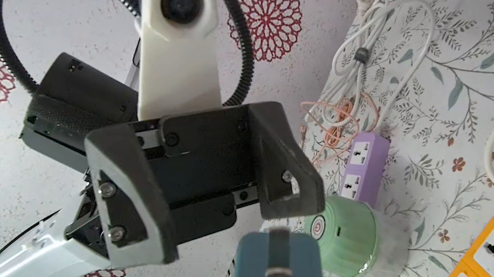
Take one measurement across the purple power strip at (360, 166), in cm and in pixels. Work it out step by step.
Real size ≈ 5.5 cm
Endpoints: (346, 163), (382, 172)
Apparent size = sqrt((382 - 346)^2 + (172 - 163)^2) = 37 px
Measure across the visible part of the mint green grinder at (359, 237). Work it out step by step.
Real size ≈ 8.1 cm
Endpoints: (340, 276), (373, 210)
Apparent size = sqrt((373 - 340)^2 + (276 - 210)^2) = 74 px
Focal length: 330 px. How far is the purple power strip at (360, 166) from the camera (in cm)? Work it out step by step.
Distance from the camera = focal length * real size / apparent size = 330 * 5.5 / 37 = 49.1 cm
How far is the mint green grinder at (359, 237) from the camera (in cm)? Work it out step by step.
Distance from the camera = focal length * real size / apparent size = 330 * 8.1 / 74 = 36.1 cm
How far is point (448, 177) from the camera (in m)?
0.40
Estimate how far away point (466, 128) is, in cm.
40.0
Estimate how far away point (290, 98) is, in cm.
80.7
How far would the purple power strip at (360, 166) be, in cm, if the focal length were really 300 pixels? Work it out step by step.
Distance from the camera = focal length * real size / apparent size = 300 * 5.5 / 37 = 44.6 cm
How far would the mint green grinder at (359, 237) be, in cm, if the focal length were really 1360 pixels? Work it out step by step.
Distance from the camera = focal length * real size / apparent size = 1360 * 8.1 / 74 = 148.9 cm
